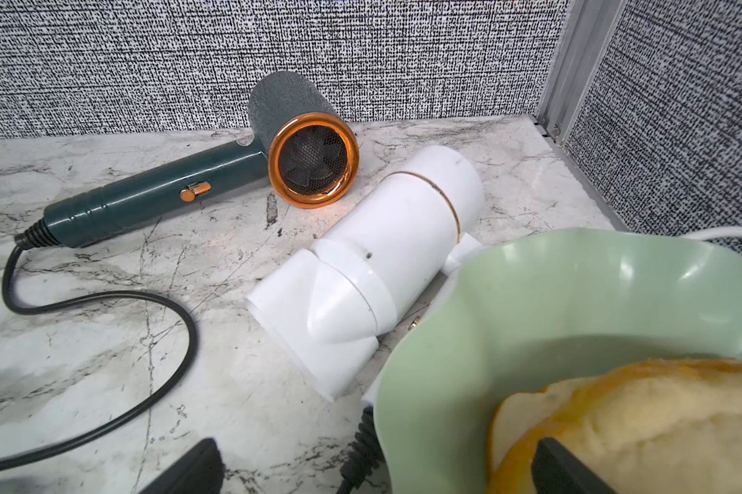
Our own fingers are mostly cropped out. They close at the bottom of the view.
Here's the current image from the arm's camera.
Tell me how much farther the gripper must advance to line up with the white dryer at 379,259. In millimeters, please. 92 millimeters
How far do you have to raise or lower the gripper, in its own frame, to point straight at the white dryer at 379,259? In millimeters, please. up 21 millimeters
